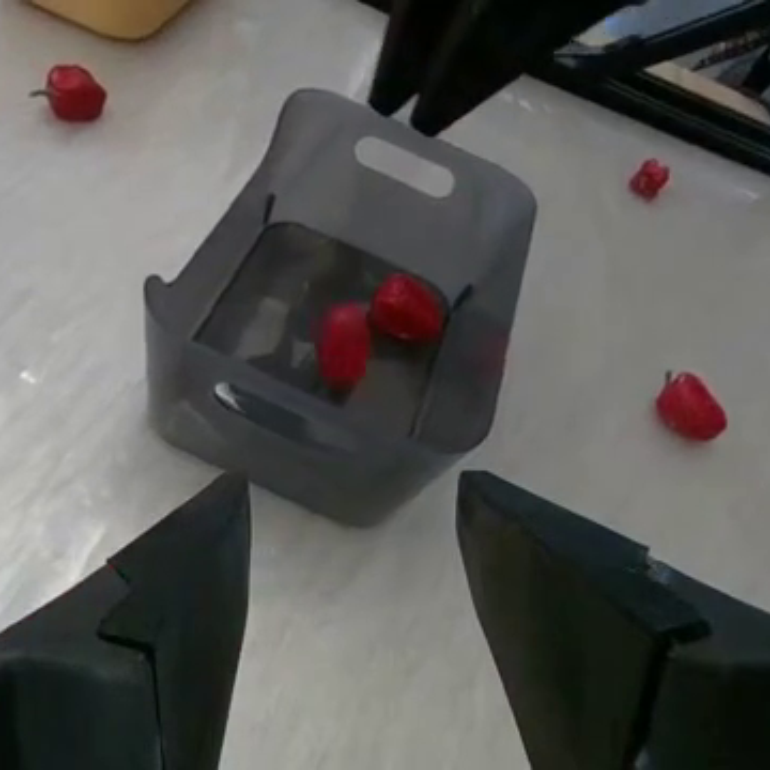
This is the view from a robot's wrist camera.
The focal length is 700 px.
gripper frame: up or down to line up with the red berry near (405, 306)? The gripper should go down.
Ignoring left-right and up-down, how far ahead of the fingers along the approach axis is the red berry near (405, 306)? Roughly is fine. About 10 in, forward only.
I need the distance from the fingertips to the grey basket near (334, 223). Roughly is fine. Estimated at 13 in.
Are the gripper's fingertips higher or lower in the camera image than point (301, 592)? The gripper's fingertips are higher in the camera image.
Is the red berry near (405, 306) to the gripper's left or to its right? I'm going with right.
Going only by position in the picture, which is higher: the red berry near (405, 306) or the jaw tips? The red berry near (405, 306) is higher in the picture.
